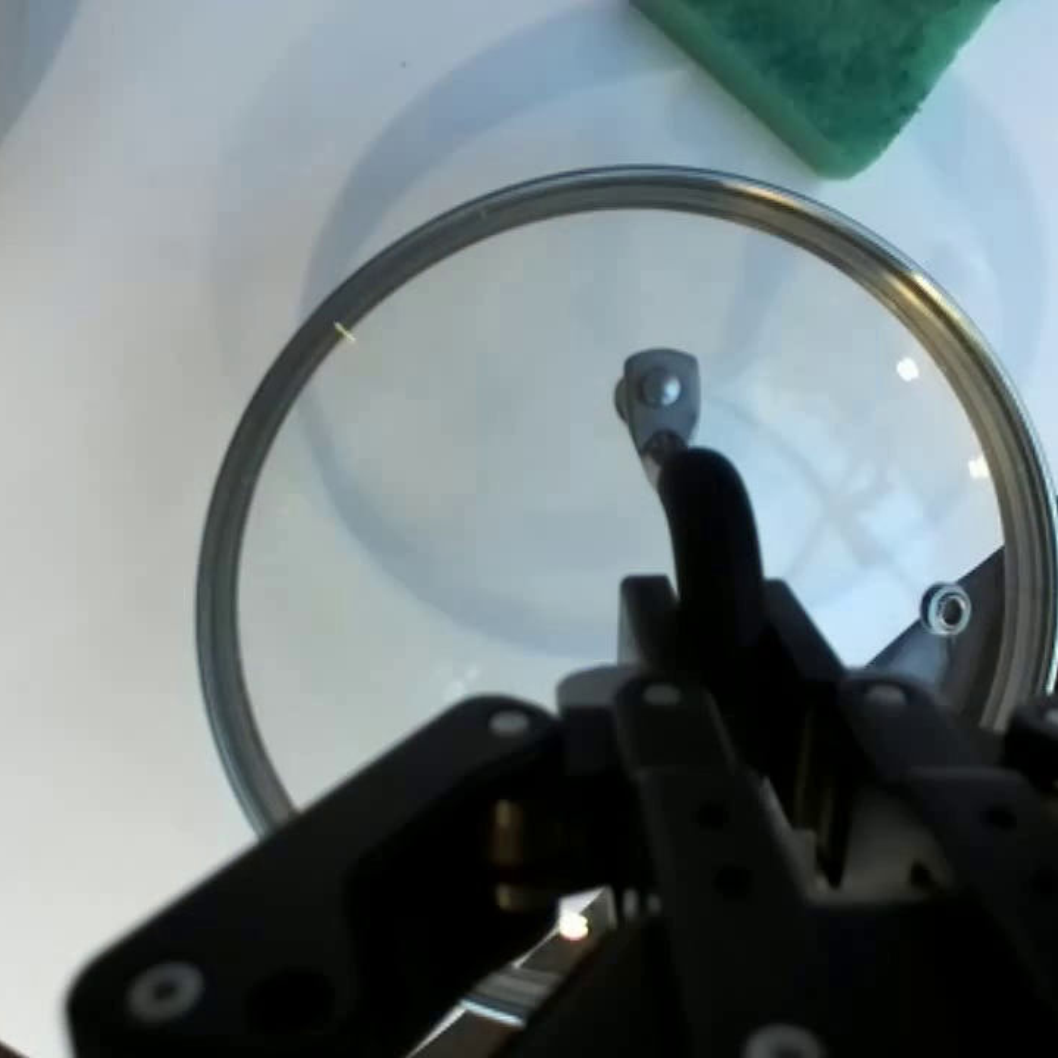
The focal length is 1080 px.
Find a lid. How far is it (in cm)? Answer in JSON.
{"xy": [437, 519], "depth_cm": 25.0}
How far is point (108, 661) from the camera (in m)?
0.247
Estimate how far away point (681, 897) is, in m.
0.087
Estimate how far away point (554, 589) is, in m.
0.258
